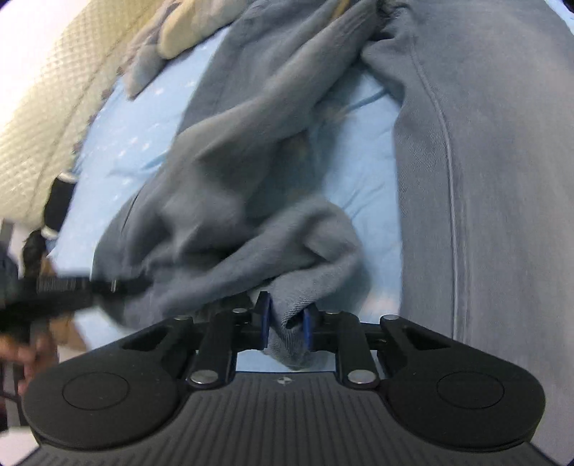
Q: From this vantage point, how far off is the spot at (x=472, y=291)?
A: 14.9 cm
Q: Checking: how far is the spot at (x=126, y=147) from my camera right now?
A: 54.3 cm
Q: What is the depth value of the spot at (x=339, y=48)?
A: 22.7 cm
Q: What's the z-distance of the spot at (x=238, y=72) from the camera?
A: 32.4 cm
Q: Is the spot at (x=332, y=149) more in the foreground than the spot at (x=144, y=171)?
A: yes
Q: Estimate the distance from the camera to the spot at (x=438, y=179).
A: 18.3 cm
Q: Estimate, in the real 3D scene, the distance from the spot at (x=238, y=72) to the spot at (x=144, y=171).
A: 25.3 cm
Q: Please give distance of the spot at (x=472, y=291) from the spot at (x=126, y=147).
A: 69.3 cm
